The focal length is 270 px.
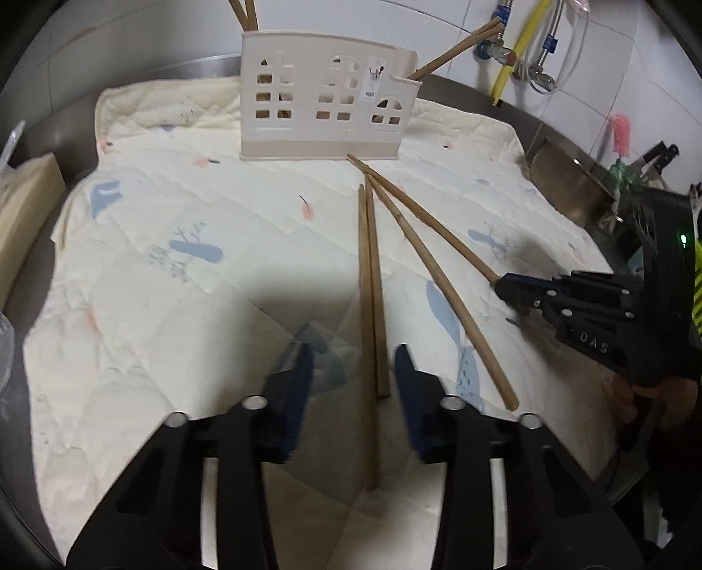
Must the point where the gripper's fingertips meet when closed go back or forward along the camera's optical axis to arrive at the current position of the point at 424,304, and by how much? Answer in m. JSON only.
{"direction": "forward", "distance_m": 0.044}

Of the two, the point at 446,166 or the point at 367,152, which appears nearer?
the point at 367,152

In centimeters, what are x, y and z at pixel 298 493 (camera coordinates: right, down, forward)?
(-2.6, 9.6, 9.4)

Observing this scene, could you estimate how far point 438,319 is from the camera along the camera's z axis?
0.169 meters

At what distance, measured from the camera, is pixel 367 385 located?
0.440 ft

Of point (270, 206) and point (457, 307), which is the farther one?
point (270, 206)

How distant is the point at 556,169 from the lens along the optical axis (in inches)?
12.73

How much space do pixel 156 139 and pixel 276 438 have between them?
0.358 metres

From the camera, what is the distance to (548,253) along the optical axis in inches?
10.05

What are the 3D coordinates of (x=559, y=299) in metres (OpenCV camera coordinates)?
(0.133, 0.010, 0.139)

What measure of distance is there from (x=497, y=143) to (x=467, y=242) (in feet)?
1.203

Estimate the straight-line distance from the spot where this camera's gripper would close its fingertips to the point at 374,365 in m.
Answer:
0.019

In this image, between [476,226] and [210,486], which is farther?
[476,226]

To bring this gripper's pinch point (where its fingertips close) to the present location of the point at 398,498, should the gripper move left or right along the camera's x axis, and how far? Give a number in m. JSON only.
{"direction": "right", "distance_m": 0.022}

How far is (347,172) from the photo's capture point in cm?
26.5

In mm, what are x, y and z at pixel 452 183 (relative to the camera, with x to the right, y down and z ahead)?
(121, -124, 302)

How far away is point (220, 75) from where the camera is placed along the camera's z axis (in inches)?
9.00

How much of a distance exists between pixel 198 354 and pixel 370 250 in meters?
0.133

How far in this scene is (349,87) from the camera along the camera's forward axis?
215 millimetres

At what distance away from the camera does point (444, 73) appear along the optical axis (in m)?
0.343

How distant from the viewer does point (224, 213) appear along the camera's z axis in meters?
0.196

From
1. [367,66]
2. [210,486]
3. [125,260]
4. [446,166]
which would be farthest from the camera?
[446,166]

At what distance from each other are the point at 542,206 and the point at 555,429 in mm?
349

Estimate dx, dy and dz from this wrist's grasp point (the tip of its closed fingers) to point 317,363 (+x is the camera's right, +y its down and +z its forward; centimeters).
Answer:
(-1.9, 0.8, 0.8)

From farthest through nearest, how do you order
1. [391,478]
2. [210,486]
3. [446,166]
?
1. [446,166]
2. [391,478]
3. [210,486]

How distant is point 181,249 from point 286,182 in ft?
0.385

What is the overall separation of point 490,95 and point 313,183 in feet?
1.383
